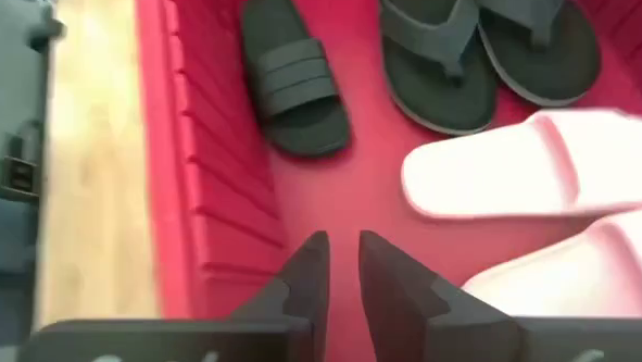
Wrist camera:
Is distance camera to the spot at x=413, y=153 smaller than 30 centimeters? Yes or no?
no
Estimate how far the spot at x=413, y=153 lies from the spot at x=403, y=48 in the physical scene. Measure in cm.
12.6
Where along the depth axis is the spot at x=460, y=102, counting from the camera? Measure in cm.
37.2
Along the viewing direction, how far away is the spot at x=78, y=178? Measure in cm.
45.3
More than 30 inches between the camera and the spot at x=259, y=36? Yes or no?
no
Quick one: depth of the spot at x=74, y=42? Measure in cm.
53.6
